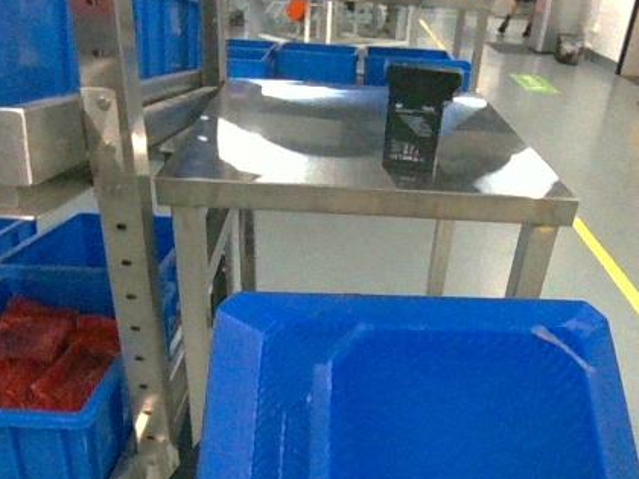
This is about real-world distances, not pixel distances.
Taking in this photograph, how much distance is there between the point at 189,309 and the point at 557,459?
85.9cm

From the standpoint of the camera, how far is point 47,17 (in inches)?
30.90

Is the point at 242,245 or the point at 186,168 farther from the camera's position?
the point at 242,245

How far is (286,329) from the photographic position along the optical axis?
0.065m

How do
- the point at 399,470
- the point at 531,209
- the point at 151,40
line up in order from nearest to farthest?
the point at 399,470
the point at 531,209
the point at 151,40

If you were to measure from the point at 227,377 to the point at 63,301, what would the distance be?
1.269 m

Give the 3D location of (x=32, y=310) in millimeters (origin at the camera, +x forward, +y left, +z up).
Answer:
(1188, 551, -139)

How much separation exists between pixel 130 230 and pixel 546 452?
0.740 metres

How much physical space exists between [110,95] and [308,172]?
0.278 m

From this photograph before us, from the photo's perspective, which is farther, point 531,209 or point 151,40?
point 151,40

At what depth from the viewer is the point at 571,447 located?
0.061 metres

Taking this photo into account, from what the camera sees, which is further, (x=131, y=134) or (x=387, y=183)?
(x=387, y=183)

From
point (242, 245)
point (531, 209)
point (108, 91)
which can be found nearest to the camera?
point (108, 91)

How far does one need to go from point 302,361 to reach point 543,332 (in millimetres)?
26

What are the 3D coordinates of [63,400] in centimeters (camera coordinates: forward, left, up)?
(97.4, 41.0, -25.9)

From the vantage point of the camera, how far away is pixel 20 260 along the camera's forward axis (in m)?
1.333

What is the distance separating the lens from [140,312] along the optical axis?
2.659ft

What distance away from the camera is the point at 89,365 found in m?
1.082

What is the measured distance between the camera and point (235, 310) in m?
0.067

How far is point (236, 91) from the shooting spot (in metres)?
1.256

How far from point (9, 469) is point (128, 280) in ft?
1.022

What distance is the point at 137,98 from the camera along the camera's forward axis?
2.368 ft

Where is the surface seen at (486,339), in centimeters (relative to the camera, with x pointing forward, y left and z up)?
(6.5, -1.8, -1.1)
